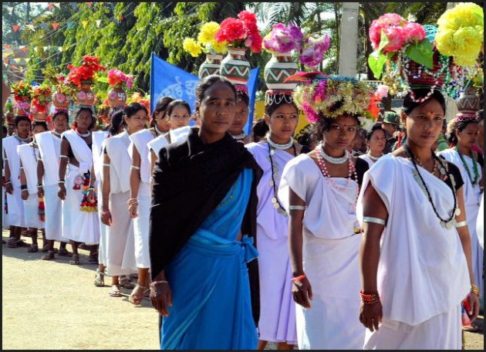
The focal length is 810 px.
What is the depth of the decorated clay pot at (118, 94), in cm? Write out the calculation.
Endpoints: (117, 84), (117, 106)
Physical size ≈ 33.0 cm
Apparent size = 106 - 84 = 22 px
Distance = focal length × physical size / apparent size = 810 × 33.0 / 22 = 1215.0 cm
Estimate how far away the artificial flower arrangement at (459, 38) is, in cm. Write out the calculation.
Endpoints: (460, 2), (460, 66)
Physical size ≈ 36.8 cm
Apparent size = 66 - 2 = 64 px
Distance = focal length × physical size / apparent size = 810 × 36.8 / 64 = 465.7 cm
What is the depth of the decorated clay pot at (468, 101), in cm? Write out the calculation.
Endpoints: (468, 87), (468, 112)
Physical size ≈ 27.2 cm
Apparent size = 112 - 87 = 25 px
Distance = focal length × physical size / apparent size = 810 × 27.2 / 25 = 881.3 cm
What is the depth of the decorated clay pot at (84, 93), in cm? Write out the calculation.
Endpoints: (85, 83), (85, 106)
Physical size ≈ 33.6 cm
Apparent size = 106 - 83 = 23 px
Distance = focal length × physical size / apparent size = 810 × 33.6 / 23 = 1183.3 cm
